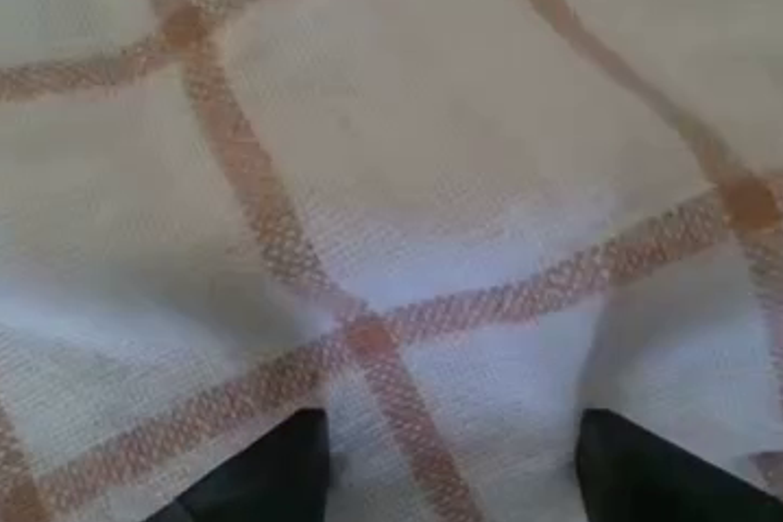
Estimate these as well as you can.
- left or right of the gripper, the cloth at [160, 182]?
- Left
- how far forward along the gripper's pointing direction is the cloth at [160, 182] relative to the finger tips
- ~0.5in
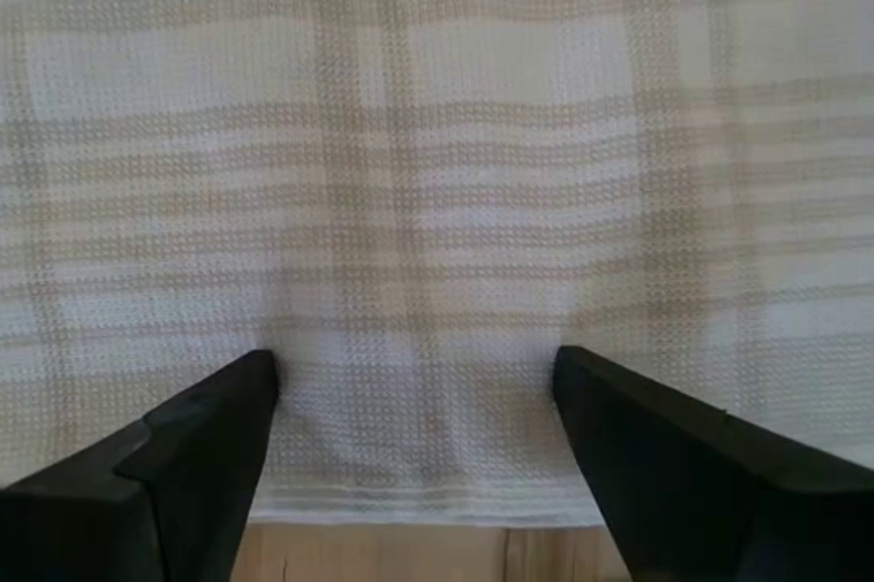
- how far forward along the gripper's pointing direction is the cloth at [407, 191] relative to the finger tips
- ~0.3in
